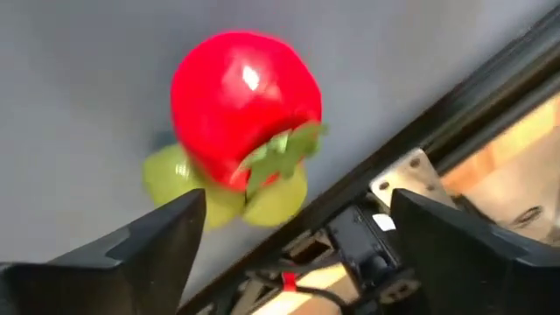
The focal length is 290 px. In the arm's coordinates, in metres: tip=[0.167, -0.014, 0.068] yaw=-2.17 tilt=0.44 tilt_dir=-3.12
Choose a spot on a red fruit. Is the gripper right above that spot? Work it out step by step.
Red fruit: at (246, 108)
Where the gripper would land: (289, 164)
Error right in the picture ≈ -0.017 m
Error up in the picture ≈ 0.026 m
Picture right, in the arm's axes = (cos(yaw), sin(yaw)) = (cos(-2.17), sin(-2.17)) = (-0.564, -0.826)
Picture up, in the arm's axes = (-sin(yaw), cos(yaw)) = (0.826, -0.564)
Move = error right × picture right + error up × picture up = -0.017 × (-0.564, -0.826) + 0.026 × (0.826, -0.564) = (0.031, -0.001) m
Goal = tip + move = (0.167, -0.014) + (0.031, -0.001) = (0.198, -0.015) m
Distance to move = √(0.031² + (-0.001)²) = 0.031 m
Lined up (within 0.02 m)? 0.031 ≥ 0.02, so no
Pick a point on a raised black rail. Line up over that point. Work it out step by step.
Raised black rail: at (455, 115)
Where the gripper would land: (289, 164)
Error right in the picture ≈ 0.165 m
Error up in the picture ≈ -0.041 m, ignoring height (the point only appears above the landing spot because of the viewpoint)
Picture right, in the arm's axes = (cos(yaw), sin(yaw)) = (cos(-2.17), sin(-2.17)) = (-0.564, -0.826)
Picture up, in the arm's axes = (-sin(yaw), cos(yaw)) = (0.826, -0.564)
Move = error right × picture right + error up × picture up = 0.165 × (-0.564, -0.826) + (-0.041) × (0.826, -0.564) = (-0.127, -0.113) m
Goal = tip + move = (0.167, -0.014) + (-0.127, -0.113) = (0.040, -0.127) m
Distance to move = √((-0.127)² + (-0.113)²) = 0.170 m
Lined up already (within 0.02 m)? 0.170 ≥ 0.02, so no
